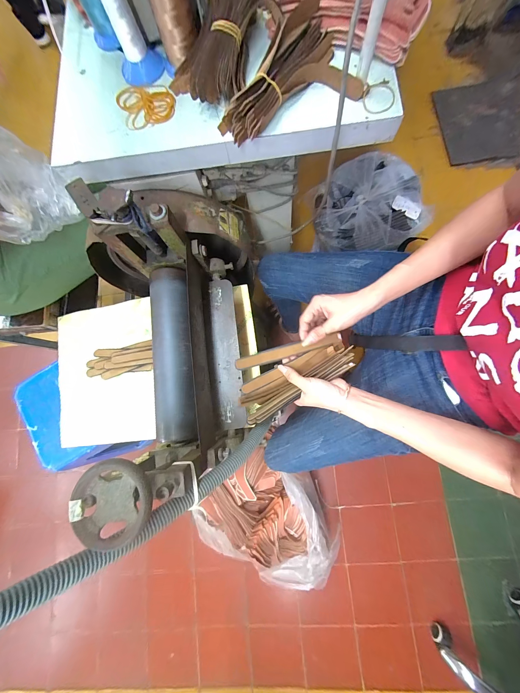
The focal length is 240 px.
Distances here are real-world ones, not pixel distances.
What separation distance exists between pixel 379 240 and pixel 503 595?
52.02 inches

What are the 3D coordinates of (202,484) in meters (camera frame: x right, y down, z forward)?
(-0.077, 0.188, 0.328)

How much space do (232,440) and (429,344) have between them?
0.362 m

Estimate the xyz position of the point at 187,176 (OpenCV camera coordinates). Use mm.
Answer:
(-125, -292, 416)

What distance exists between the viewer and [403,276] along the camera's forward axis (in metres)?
0.356

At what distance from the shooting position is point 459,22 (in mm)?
1119

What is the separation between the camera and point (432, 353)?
373 millimetres

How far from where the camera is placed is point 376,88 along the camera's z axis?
346 millimetres

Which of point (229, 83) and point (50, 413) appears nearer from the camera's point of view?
point (229, 83)

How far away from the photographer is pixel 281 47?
1.071 ft

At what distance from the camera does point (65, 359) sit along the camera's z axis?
0.625 meters

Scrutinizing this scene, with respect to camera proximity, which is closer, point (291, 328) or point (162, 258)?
point (162, 258)

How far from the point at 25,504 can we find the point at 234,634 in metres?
0.968

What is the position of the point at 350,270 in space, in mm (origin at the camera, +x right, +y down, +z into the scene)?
(186, -157, 497)

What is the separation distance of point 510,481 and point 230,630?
3.817ft

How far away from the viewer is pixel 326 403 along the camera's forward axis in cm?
38.2

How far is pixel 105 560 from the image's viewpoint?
0.241m

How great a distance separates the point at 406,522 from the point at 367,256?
43.05 inches

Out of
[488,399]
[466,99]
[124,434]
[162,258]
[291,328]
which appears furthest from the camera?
[466,99]

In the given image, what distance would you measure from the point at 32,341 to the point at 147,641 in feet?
3.797

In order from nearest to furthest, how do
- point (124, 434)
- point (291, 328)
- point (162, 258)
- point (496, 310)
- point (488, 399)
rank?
point (496, 310) < point (488, 399) < point (162, 258) < point (124, 434) < point (291, 328)

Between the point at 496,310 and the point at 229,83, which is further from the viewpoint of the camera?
the point at 229,83

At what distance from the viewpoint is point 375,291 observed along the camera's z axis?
1.205ft
